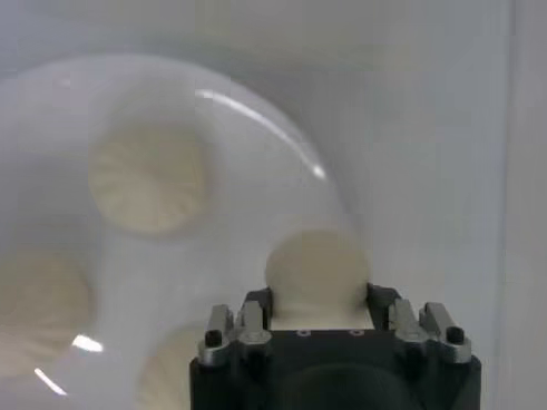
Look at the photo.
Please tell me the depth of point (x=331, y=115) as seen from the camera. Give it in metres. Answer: ~0.332 metres
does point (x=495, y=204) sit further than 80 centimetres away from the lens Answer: no
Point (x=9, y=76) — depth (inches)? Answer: ~10.8 inches
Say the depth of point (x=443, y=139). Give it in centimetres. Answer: ~36.4 centimetres
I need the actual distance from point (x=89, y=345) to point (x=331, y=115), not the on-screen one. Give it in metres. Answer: ~0.268 metres
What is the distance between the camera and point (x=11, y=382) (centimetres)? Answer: ~26.7 centimetres
